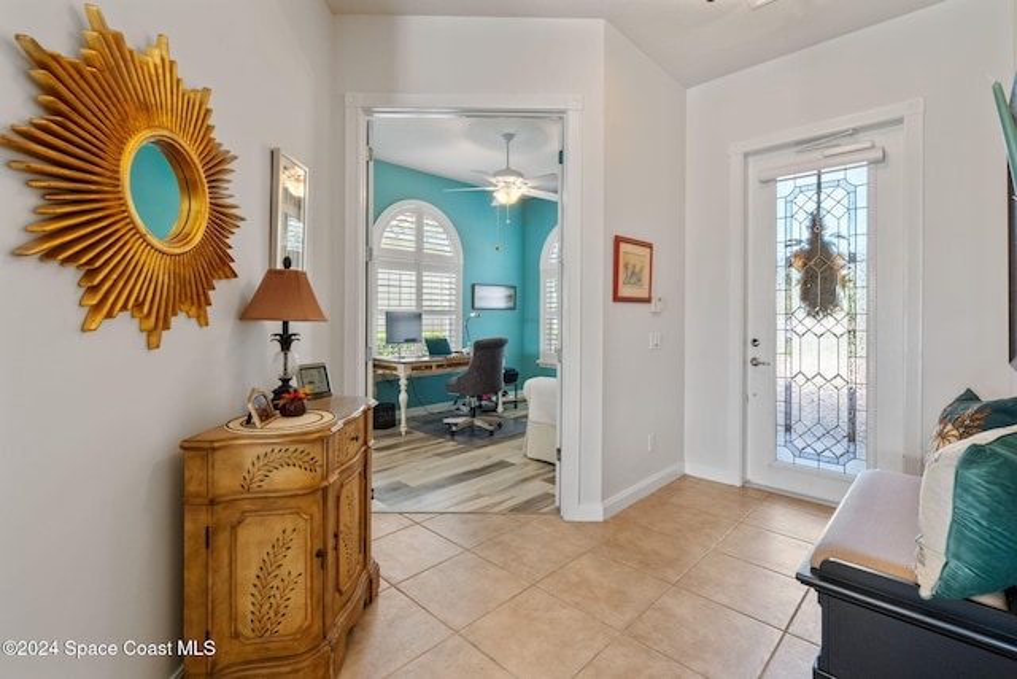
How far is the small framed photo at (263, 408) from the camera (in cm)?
168.1
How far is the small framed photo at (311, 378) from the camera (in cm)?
221.1
